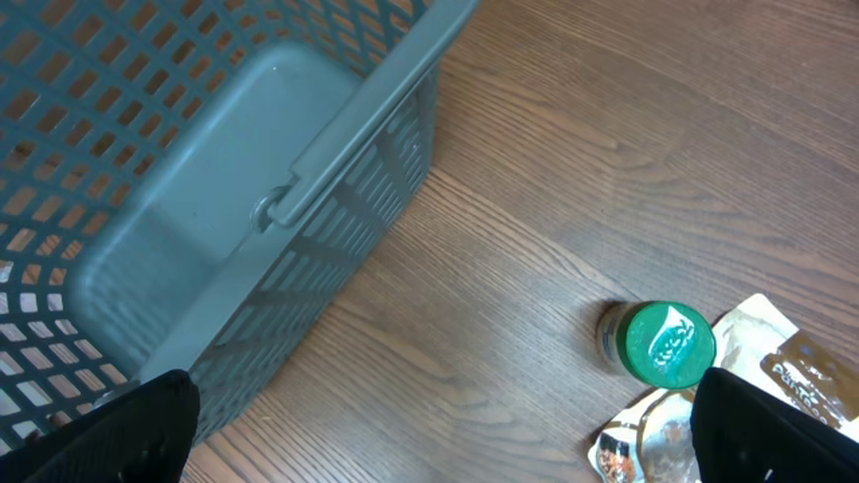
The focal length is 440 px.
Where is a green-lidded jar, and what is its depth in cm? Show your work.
Pixel: (654, 334)
Edges: (656, 302), (656, 385)
Apparent size = 385 - 302 = 83 px
True size: about 6.1 cm
Distance from the camera = focal length * true size / apparent size = 440 * 6.1 / 83 = 32.3 cm
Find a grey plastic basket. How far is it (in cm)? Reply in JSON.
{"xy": [216, 122], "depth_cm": 44.5}
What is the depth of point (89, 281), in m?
0.418
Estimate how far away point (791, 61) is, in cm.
43.7
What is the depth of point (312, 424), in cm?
42.1
